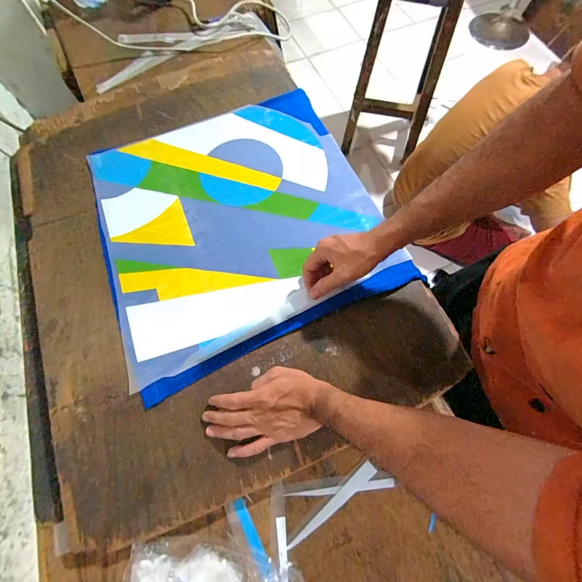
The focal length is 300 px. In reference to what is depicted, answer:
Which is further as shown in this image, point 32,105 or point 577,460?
point 32,105

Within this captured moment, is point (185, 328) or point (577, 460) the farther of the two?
point (185, 328)

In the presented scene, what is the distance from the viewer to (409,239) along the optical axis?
1.288 ft

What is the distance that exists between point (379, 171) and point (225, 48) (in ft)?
3.522

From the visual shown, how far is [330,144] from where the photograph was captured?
59.3 cm

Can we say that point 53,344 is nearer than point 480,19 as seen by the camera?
Yes

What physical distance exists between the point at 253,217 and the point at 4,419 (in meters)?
0.499

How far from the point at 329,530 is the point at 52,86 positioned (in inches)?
49.41

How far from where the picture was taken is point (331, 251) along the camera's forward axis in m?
0.419

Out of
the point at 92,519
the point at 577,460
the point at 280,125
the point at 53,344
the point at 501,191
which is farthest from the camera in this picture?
the point at 280,125

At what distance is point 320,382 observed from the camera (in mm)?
404

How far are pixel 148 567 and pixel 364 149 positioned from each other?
1781 millimetres

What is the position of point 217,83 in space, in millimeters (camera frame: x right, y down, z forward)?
(-169, -476, 681)

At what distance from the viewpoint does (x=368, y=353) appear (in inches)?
18.02

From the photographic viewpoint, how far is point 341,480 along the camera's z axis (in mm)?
430

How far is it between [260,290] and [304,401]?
0.193 meters

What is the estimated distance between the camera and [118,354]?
1.550ft

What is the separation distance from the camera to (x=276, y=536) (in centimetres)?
40.1

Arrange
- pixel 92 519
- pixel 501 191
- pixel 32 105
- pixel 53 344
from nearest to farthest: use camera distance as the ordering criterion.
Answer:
1. pixel 501 191
2. pixel 92 519
3. pixel 53 344
4. pixel 32 105

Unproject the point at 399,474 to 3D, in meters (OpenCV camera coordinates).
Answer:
(0.100, 0.169, 0.274)

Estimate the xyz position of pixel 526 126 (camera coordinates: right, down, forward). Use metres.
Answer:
(0.230, -0.161, 0.290)

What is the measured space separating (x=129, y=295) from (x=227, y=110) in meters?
0.448

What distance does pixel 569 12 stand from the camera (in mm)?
1709
